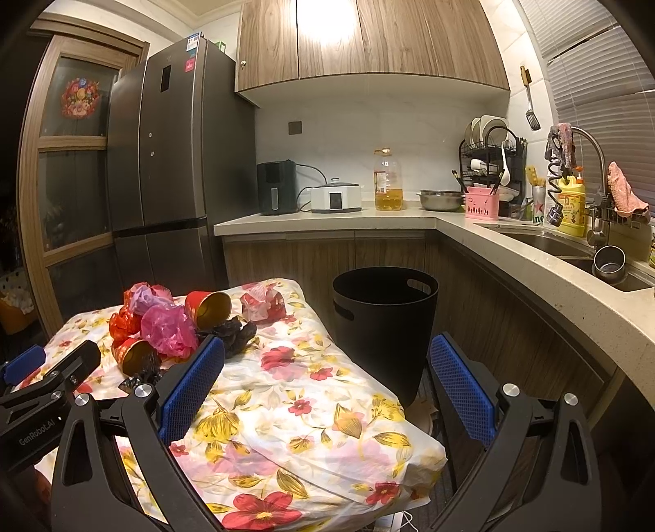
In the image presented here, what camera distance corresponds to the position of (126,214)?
3.316 feet

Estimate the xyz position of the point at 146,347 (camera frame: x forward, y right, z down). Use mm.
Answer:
(330, -300, 133)

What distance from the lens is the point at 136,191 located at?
961 mm

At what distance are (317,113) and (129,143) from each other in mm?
1125

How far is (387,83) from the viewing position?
1.093 m

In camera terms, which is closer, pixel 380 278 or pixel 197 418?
pixel 197 418

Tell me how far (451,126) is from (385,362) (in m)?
1.526

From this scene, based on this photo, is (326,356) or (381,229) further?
(381,229)

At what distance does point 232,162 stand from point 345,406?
1.298 m

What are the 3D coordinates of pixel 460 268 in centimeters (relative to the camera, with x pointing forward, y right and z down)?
(74.3, 43.9, 0.2)

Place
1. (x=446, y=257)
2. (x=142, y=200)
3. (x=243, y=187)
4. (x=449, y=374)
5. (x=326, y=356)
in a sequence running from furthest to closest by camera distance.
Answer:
(x=243, y=187) → (x=142, y=200) → (x=446, y=257) → (x=326, y=356) → (x=449, y=374)

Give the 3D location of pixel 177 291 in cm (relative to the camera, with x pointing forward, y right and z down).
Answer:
(108.1, -72.4, 11.4)

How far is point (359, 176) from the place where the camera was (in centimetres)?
146.9

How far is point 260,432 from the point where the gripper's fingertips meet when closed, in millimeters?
230

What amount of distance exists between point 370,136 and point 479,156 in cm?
66.3

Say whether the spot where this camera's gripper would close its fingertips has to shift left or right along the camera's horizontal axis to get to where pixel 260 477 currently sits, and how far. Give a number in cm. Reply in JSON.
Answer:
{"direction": "left", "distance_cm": 7.3}

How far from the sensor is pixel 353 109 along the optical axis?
134.8cm

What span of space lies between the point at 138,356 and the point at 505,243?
0.743 meters

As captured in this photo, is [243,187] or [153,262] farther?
[243,187]

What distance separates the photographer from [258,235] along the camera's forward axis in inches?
42.68

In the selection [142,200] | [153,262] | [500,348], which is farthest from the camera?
[153,262]

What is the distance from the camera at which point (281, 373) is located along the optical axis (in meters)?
0.362

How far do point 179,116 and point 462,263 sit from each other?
4.155ft

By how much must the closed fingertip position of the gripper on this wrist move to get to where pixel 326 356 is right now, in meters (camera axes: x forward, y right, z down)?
(0.276, -0.001, 0.112)

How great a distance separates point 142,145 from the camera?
0.883 metres

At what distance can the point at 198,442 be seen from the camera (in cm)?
23.2

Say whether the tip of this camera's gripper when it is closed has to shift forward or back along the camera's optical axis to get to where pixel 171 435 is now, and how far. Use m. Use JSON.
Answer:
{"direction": "back", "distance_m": 0.072}
